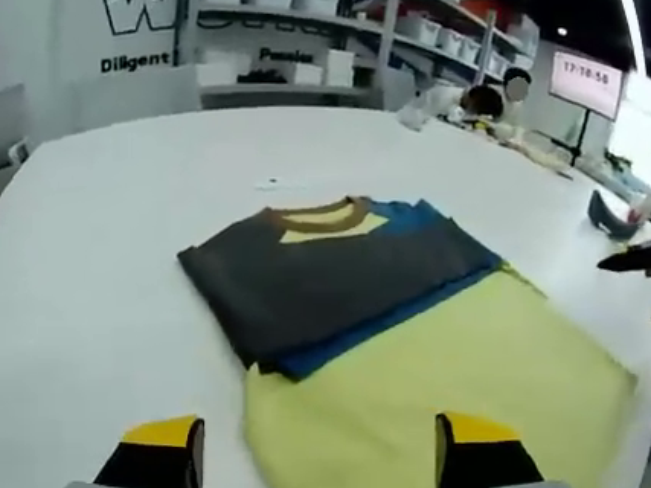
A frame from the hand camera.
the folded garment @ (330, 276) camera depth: 0.29 m
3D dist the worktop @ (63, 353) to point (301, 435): 0.19 m
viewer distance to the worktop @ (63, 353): 0.18 m
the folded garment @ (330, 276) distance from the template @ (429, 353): 0.11 m
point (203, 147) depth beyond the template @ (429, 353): 0.34 m
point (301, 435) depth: 0.17 m
